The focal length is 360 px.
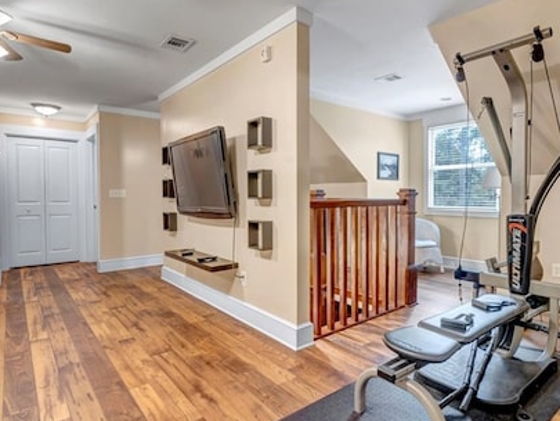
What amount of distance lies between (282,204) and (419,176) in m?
3.59

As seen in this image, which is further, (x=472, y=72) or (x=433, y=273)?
(x=433, y=273)

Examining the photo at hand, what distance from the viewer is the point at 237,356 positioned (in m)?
2.64

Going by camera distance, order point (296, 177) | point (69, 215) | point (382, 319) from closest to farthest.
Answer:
point (296, 177) → point (382, 319) → point (69, 215)

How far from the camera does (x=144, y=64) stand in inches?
155

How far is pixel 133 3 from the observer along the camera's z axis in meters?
2.69

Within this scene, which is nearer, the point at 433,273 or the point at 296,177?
the point at 296,177

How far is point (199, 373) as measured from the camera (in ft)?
7.99

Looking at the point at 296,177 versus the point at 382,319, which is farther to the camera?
the point at 382,319

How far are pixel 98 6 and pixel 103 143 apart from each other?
3327mm

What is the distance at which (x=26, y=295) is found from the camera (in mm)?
4587

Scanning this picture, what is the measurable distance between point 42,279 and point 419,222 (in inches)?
208

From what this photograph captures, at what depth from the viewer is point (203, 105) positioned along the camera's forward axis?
4.03 metres

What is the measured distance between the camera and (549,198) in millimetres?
3063

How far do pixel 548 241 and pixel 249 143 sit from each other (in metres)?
2.95

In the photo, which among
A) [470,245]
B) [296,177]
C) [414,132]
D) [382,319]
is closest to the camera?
[296,177]

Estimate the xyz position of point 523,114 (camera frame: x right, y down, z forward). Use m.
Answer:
(1.69, -0.67, 2.22)

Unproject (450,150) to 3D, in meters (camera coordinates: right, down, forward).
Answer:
(2.63, -0.92, 5.11)

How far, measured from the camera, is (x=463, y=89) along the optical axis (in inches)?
121

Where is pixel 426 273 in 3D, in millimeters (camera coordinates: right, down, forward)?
(2107, 894, 4824)

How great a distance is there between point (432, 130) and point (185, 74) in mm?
3638

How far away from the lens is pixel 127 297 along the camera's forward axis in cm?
434

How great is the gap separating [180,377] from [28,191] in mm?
5288
